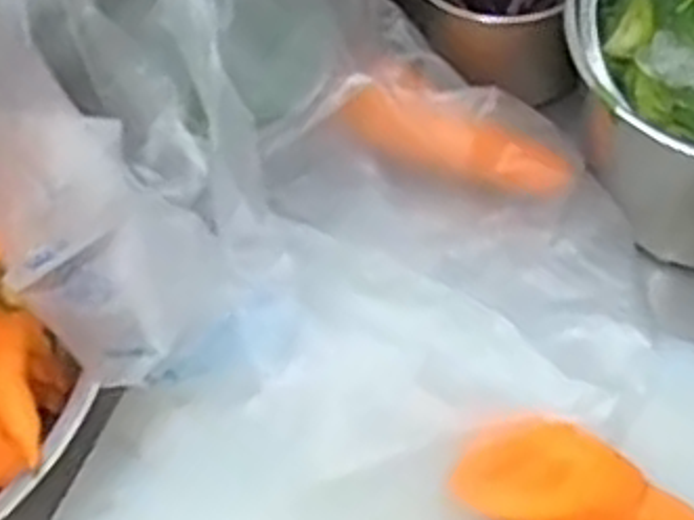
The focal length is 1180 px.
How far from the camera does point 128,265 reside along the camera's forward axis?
0.507m

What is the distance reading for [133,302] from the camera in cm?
50.2

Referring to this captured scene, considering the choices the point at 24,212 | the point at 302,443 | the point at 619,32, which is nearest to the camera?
the point at 24,212

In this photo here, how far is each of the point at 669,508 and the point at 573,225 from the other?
16.6cm

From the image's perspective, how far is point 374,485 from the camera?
1.734 feet

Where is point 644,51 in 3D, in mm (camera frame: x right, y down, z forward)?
(153, -108, 599)

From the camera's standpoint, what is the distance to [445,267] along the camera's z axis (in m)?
0.610

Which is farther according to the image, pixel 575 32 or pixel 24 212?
pixel 575 32

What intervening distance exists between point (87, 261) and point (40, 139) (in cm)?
5.5

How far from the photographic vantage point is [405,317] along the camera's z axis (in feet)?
1.888

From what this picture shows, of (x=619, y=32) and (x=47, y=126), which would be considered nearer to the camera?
(x=47, y=126)

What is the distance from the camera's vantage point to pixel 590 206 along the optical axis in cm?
62.4

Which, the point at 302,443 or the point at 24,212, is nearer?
the point at 24,212

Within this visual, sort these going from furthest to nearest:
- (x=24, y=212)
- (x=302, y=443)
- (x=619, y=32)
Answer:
(x=619, y=32)
(x=302, y=443)
(x=24, y=212)

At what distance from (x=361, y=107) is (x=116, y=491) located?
229 mm

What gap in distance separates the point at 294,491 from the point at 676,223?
0.250 metres

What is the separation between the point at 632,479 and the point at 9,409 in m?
0.283

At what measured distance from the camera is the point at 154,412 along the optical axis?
58.8 centimetres

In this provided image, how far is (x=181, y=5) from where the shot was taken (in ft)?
1.724

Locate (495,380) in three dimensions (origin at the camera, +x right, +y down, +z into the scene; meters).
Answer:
(0.071, 0.058, 0.565)

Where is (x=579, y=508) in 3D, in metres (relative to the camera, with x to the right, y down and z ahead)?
(0.102, 0.109, 0.513)

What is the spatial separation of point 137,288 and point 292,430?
0.099m

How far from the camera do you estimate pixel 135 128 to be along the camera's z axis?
0.600 m
